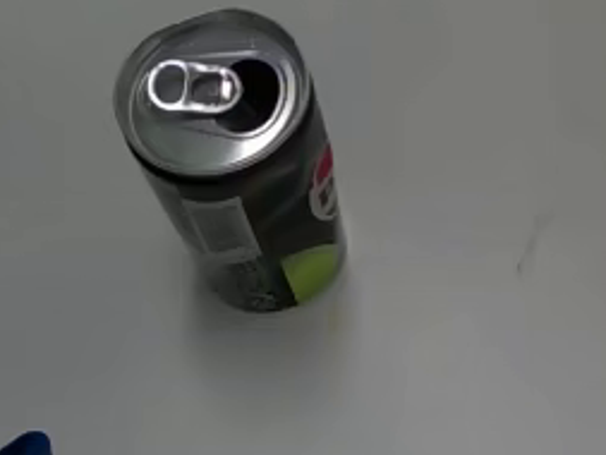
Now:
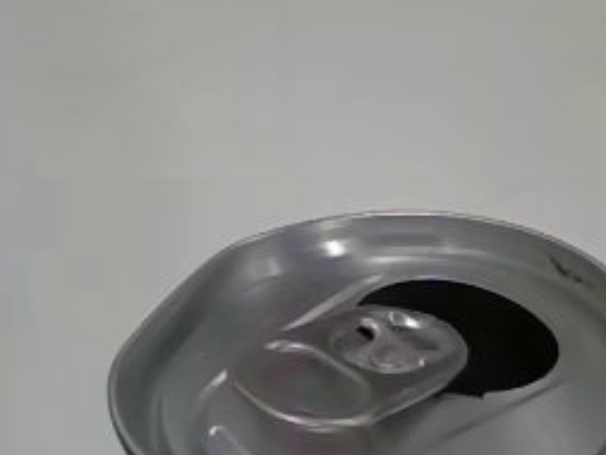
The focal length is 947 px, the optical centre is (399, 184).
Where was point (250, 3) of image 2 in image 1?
out of view
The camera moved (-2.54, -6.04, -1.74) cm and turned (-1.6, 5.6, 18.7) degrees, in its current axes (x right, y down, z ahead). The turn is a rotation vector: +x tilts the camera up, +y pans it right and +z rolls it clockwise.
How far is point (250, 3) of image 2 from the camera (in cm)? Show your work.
Match in image 1: out of view, so can't triangulate
Depth by eye ~ 44.2 cm
